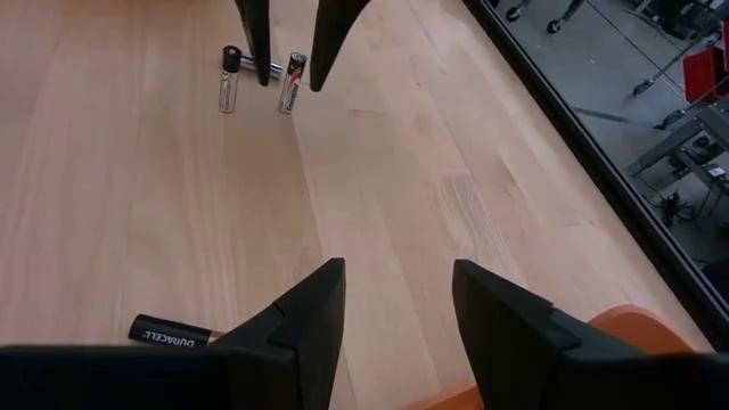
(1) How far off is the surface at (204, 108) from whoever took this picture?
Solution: About 22.5cm.
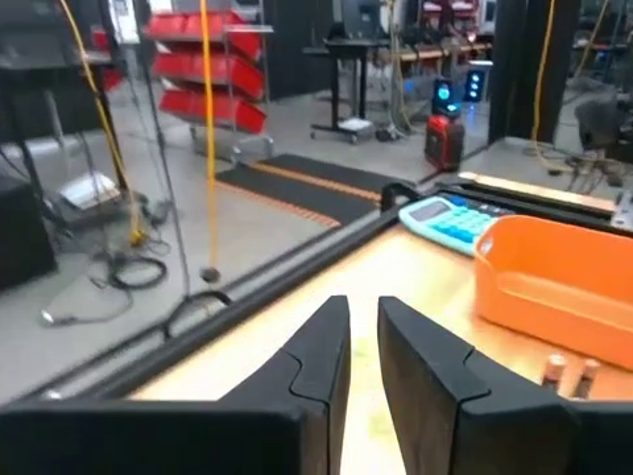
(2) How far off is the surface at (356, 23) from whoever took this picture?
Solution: About 387.4cm.
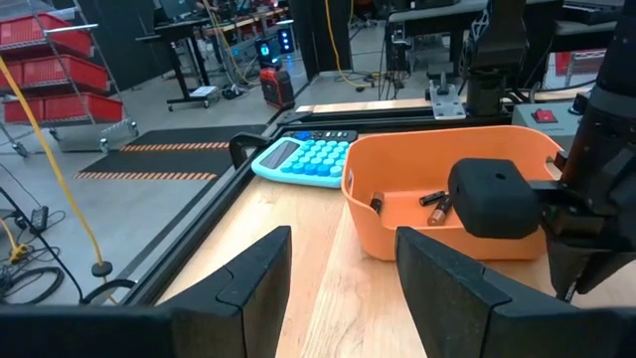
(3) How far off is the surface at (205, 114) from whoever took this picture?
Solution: About 360.5cm.
